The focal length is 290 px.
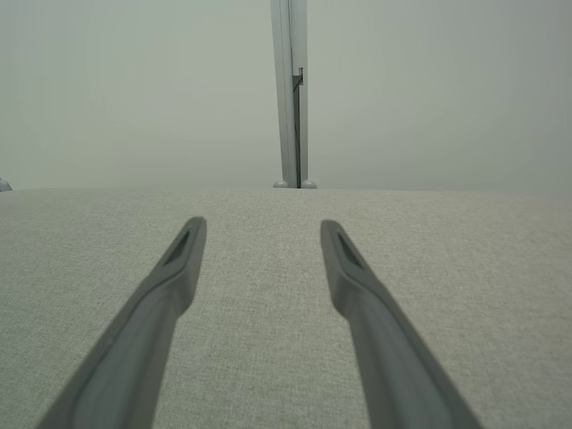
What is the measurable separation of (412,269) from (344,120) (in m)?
0.451

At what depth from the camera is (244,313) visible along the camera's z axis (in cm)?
22.6

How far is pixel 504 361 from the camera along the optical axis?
191 millimetres

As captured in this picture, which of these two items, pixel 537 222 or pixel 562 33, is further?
pixel 562 33

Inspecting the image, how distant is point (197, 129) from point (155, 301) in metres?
0.693

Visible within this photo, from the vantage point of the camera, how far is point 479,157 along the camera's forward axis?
0.633 metres

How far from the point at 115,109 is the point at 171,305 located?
799 mm

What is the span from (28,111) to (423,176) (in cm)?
104.8

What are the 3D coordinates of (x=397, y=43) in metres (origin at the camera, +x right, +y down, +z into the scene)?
(0.207, -0.322, 0.548)

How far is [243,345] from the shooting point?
0.204 metres

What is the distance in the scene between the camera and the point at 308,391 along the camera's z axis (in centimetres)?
17.8

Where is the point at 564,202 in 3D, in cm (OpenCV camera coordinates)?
(34.5, -1.5, 36.9)

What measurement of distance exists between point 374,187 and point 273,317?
1.821ft

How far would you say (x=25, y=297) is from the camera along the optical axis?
246 millimetres

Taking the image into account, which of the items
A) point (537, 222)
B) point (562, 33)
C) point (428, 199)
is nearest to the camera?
point (537, 222)

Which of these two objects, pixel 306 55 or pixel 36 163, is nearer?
pixel 306 55

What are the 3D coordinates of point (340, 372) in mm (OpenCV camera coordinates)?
(34, 101, 187)

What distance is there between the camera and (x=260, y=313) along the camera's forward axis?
22.7 cm

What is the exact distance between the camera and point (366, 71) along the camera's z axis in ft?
1.903

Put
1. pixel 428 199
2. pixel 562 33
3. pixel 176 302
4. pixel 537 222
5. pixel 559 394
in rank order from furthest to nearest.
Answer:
pixel 562 33, pixel 428 199, pixel 537 222, pixel 559 394, pixel 176 302

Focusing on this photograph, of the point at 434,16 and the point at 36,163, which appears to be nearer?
the point at 434,16

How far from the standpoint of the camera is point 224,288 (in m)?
0.249

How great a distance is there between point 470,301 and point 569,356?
0.064 m
